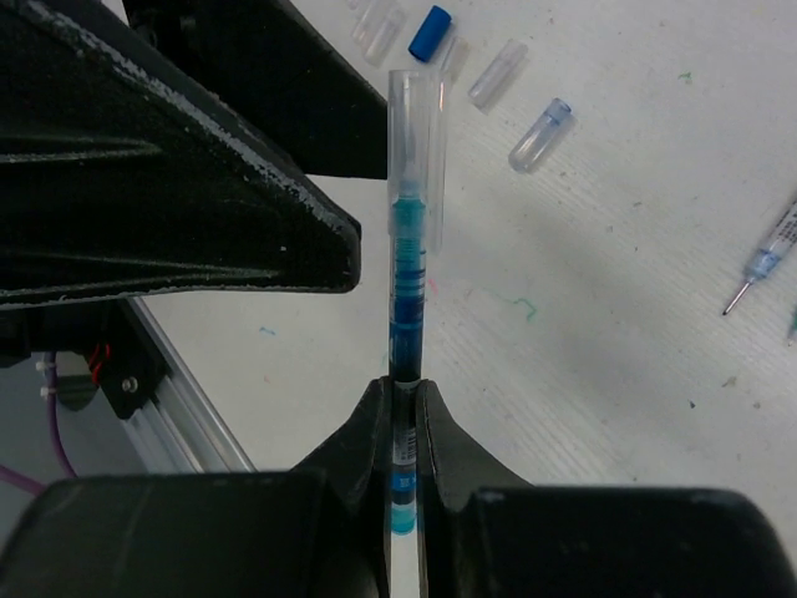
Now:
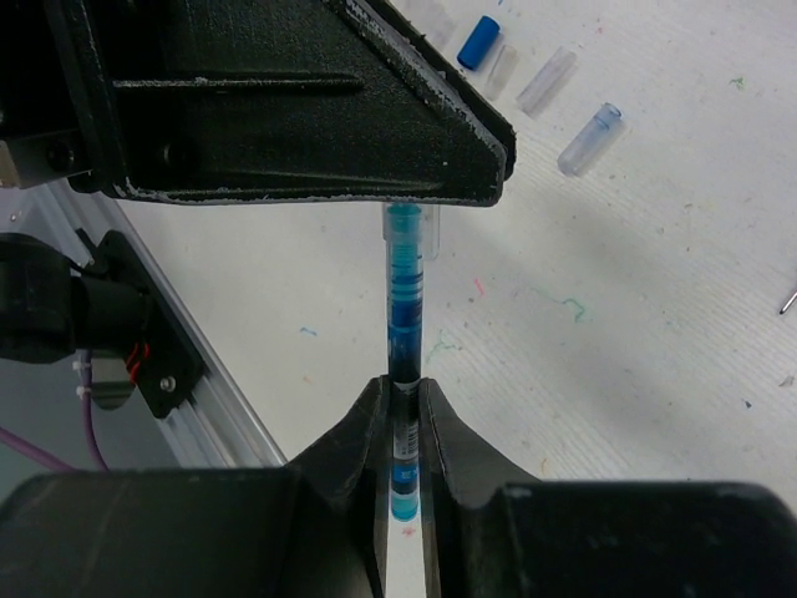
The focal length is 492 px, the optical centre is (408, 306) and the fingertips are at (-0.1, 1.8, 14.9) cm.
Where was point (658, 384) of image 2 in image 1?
[605, 384]
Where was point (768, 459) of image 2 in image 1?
[712, 459]
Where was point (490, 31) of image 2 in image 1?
[440, 22]
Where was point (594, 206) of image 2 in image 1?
[545, 203]
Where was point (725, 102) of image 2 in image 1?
[674, 98]
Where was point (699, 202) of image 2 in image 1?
[648, 200]
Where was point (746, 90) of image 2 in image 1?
[694, 85]
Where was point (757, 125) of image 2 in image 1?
[705, 122]
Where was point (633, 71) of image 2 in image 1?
[583, 65]
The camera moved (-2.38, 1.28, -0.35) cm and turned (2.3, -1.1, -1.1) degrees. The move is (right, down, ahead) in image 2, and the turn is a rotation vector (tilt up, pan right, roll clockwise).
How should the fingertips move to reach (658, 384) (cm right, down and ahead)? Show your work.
In image 1: (605, 384)
Lens distortion: small
Without the rotation = (605, 384) rotated by (-2.3, 1.1, 1.1) degrees = (616, 409)
Shift in x = 616 - 658 = -42 px
Pixels from centre = 616 - 408 = 208 px
Depth = (focal length × move right - pixels from centre × move ahead) / shift = (492 × (-2.38) - 208 × (-0.35)) / (-42) = (-1170.96 - (-72.8)) / (-42) = -1098.16 / (-42) = 26.1 cm
Right of the camera = (x - centre x) × depth / focal length = (658 - 408) × 26.1 / 492 = 13.3 cm
Down from the camera = (y - centre y) × depth / focal length = (384 - 306) × 26.1 / 492 = 4.1 cm
Offset = (right, down, depth) - fingertips = (13.3, 4.1, 26.1) - (-0.1, 1.8, 14.9) = (13.4, 2.3, 11.2) cm
Would the fingertips close on that exact spot? no
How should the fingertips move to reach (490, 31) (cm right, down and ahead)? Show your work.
In image 1: (440, 22)
Lens distortion: small
Without the rotation = (440, 22) rotated by (-2.3, 1.1, 1.1) degrees = (454, 48)
Shift in x = 454 - 490 = -36 px
Pixels from centre = 454 - 408 = 46 px
Depth = (focal length × move right - pixels from centre × move ahead) / shift = (492 × (-2.38) - 46 × (-0.35)) / (-36) = (-1170.96 - (-16.1)) / (-36) = -1154.86 / (-36) = 32.1 cm
Right of the camera ≈ 5.4 cm
Down from the camera ≈ -18.2 cm
Offset = (right, down, depth) - fingertips = (5.4, -18.2, 32.1) - (-0.1, 1.8, 14.9) = (5.5, -20.0, 17.2) cm
Would the fingertips close on that exact spot? no
